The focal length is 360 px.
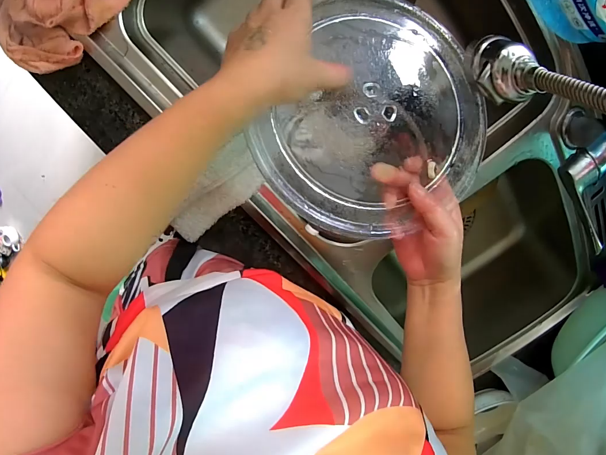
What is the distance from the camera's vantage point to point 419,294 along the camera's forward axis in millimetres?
350

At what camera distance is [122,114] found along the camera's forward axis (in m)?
0.33

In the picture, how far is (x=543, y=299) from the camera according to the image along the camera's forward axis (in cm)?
52.7

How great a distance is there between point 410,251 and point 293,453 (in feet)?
0.79

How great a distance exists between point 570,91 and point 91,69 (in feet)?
1.40

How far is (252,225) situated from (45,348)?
0.27 metres

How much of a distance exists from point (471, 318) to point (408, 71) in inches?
18.83

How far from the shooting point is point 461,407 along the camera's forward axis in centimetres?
32.3

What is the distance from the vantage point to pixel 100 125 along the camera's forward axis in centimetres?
33.1

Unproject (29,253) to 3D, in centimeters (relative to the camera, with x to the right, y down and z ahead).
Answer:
(-19.8, 1.8, 20.0)

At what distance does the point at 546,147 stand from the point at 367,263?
27.7 centimetres

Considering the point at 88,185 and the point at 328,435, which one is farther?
the point at 88,185

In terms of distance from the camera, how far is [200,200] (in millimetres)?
368

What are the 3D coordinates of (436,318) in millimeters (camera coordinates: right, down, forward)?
(139, 93, 339)

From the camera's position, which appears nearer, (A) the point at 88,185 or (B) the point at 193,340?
(B) the point at 193,340

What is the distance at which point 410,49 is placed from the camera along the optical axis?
0.31m

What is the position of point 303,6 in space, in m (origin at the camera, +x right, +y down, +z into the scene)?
(0.003, -0.179, 0.246)

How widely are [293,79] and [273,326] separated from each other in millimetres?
170

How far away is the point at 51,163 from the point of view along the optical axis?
48.34 inches

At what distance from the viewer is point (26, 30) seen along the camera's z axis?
0.25 metres
